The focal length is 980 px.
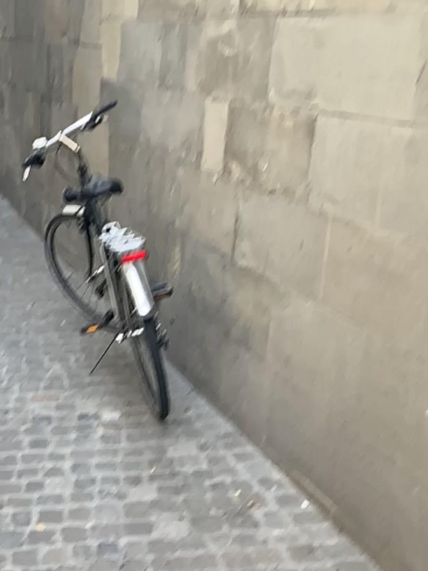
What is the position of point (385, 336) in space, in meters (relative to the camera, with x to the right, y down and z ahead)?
(0.49, 0.15, 2.83)

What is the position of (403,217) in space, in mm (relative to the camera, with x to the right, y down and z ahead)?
(518, -185, 2740)

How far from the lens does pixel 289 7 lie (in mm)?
3335

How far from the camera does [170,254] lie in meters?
4.57

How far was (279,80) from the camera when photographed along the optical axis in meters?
3.41

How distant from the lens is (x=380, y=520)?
9.40ft

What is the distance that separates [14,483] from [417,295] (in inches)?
56.6

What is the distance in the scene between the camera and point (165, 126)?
4579 mm

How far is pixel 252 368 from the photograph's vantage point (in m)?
3.70

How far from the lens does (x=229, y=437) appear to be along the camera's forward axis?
3.59 m

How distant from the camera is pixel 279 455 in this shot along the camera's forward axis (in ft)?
11.3

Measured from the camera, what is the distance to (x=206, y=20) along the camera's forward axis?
4040 mm

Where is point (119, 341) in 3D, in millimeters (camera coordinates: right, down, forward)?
(-430, 255, 4427)
